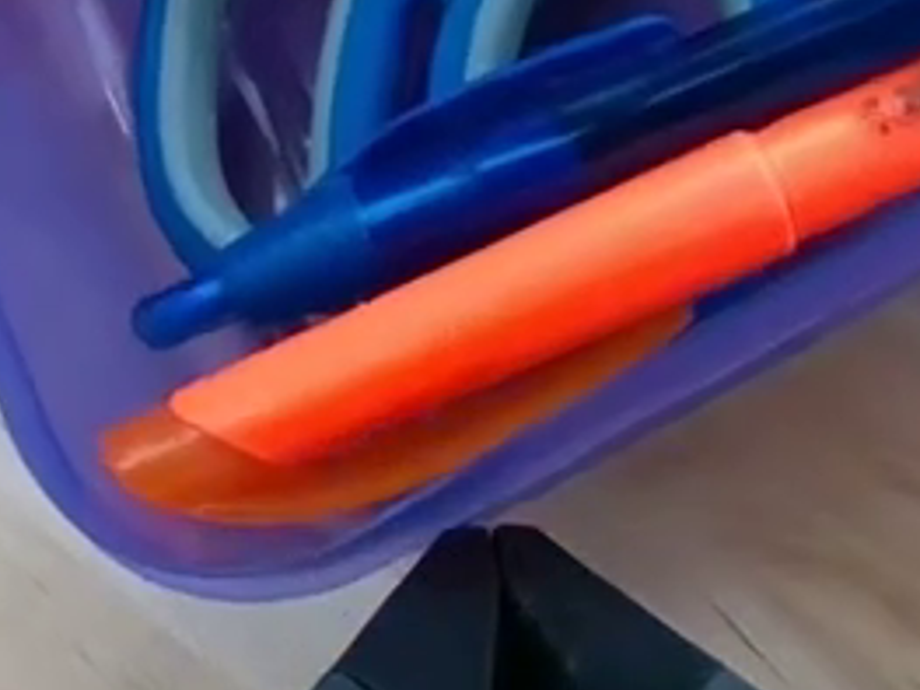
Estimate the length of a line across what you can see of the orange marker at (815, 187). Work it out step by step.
Physical size ≈ 1.0 cm
Edge pixels: (784, 119), (834, 227)
Apparent size = √((834 − 784)² + (227 − 119)²) = 119 px
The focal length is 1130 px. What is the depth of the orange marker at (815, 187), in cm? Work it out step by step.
Depth = focal length × physical size ÷ apparent size = 1130 × 1.0 ÷ 119 = 9.5 cm
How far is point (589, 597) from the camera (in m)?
0.09
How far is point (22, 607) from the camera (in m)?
0.14
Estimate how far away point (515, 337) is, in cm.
9.7
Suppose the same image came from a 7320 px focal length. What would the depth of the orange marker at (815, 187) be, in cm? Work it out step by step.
Depth = focal length × physical size ÷ apparent size = 7320 × 1.0 ÷ 119 = 61.5 cm
